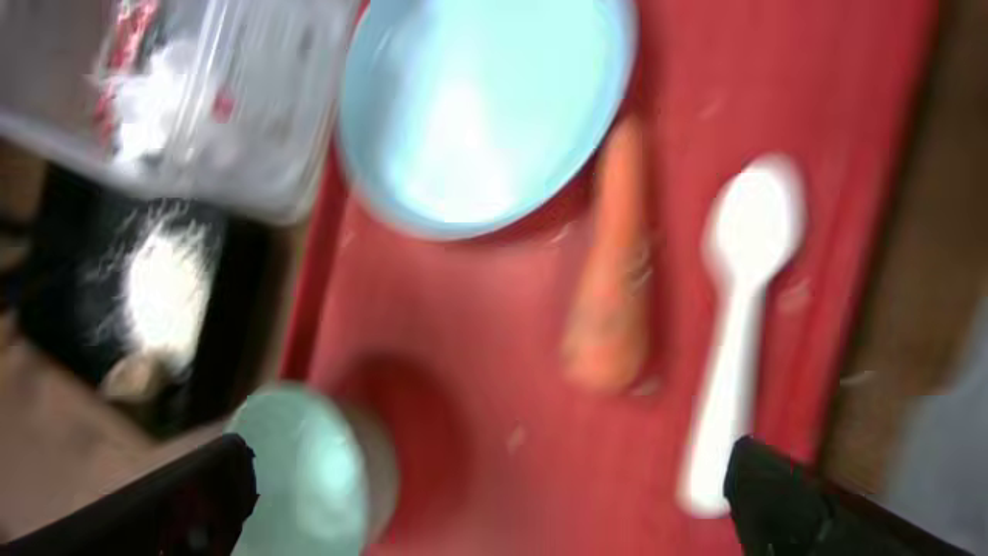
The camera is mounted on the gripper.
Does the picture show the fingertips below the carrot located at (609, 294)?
yes

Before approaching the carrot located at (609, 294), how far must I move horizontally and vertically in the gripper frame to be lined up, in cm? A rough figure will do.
right 6; down 4

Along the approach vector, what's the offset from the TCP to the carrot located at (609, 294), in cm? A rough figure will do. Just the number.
14

